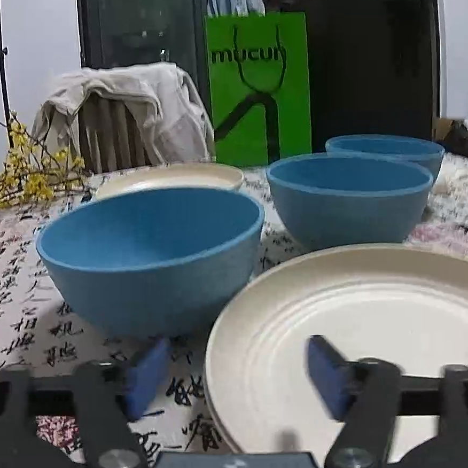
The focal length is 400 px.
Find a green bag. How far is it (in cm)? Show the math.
Location: (257, 86)
Edges: (211, 91), (309, 87)
Apparent size = sqrt((309 - 211)**2 + (91 - 87)**2) = 98 px
True size ~ 17.1 cm
Distance from the camera = focal length * true size / apparent size = 400 * 17.1 / 98 = 69.8 cm
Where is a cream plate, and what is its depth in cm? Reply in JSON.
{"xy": [391, 317], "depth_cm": 25.3}
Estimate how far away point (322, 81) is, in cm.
73.1
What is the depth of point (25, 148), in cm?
58.7
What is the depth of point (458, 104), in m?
2.558
